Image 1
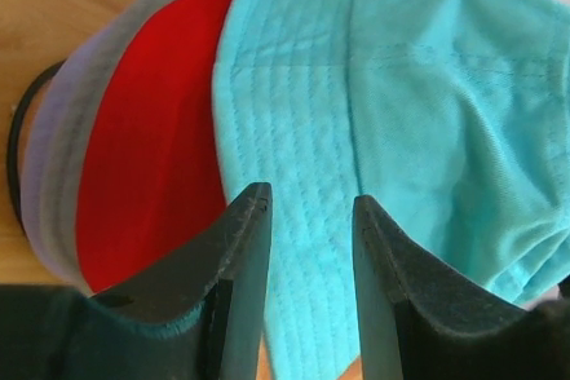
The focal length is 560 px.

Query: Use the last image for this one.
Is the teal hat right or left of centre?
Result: Right.
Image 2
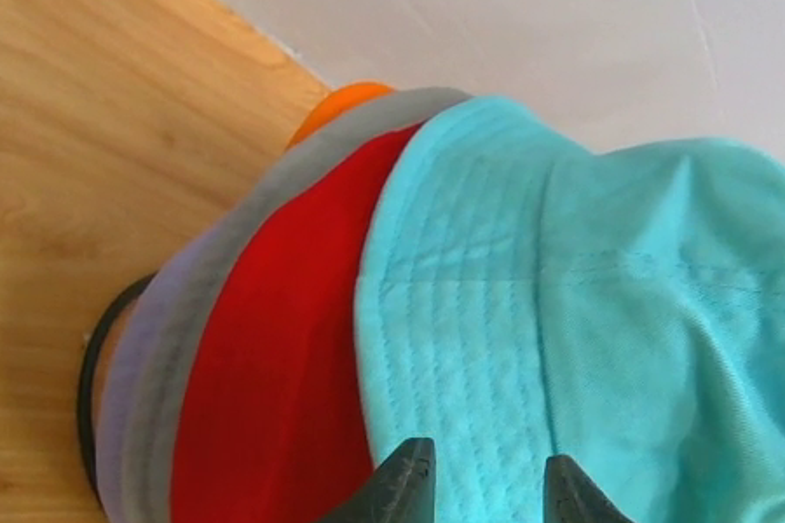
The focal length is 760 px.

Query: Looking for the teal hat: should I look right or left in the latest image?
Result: Right.
